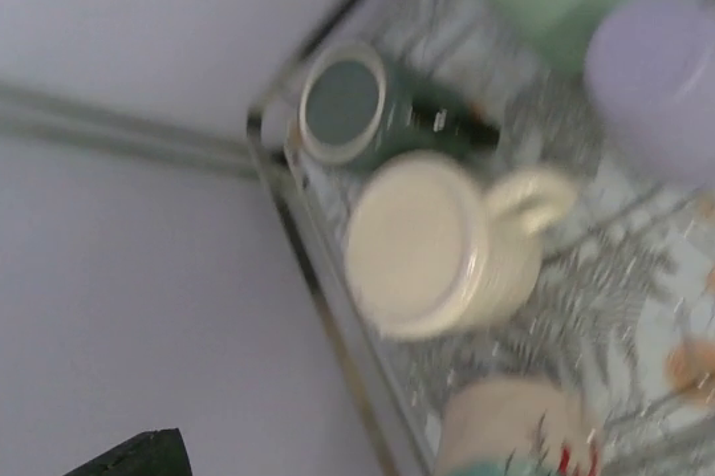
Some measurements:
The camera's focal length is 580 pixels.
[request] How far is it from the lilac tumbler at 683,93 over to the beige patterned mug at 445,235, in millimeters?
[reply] ~137 mm
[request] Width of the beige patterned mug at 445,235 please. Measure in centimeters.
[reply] ~11.9 cm
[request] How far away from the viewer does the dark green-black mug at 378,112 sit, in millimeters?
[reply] ~340 mm
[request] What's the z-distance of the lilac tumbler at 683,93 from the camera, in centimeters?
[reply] ~22.9 cm
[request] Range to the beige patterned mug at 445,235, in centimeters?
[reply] ~31.2 cm
